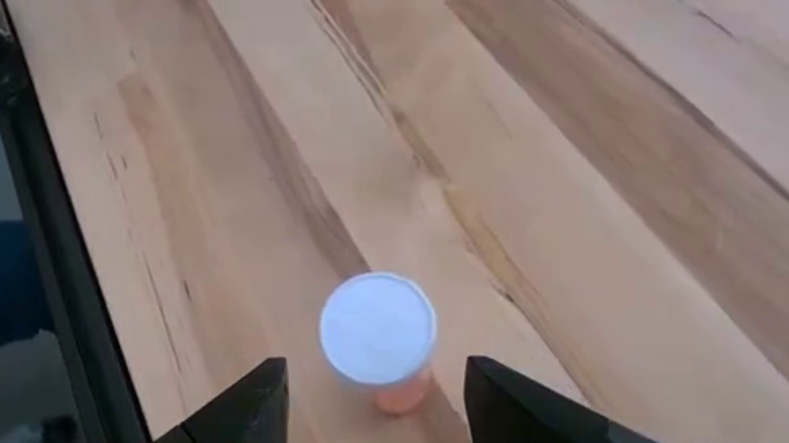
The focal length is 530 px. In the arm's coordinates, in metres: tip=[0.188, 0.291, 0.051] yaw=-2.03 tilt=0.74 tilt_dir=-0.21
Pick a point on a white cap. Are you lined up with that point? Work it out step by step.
White cap: at (377, 326)
Where the gripper would land if it went straight down: (387, 378)
Gap right in the image ≈ -0.002 m
Gap up in the image ≈ 0.011 m
Image right, in the arm's axes = (cos(yaw), sin(yaw)) = (cos(-2.03), sin(-2.03)) = (-0.443, -0.896)
Image up, in the arm's axes = (-sin(yaw), cos(yaw)) = (0.896, -0.443)
Move = gap right × image right + gap up × image up = -0.002 × (-0.443, -0.896) + 0.011 × (0.896, -0.443) = (0.011, -0.003) m
New position = tip + move = (0.188, 0.291) + (0.011, -0.003) = (0.199, 0.288) m
Distance to move = √(0.011² + (-0.003)²) = 0.011 m
Lined up (within 0.02 m)? 0.011 < 0.02, so yes
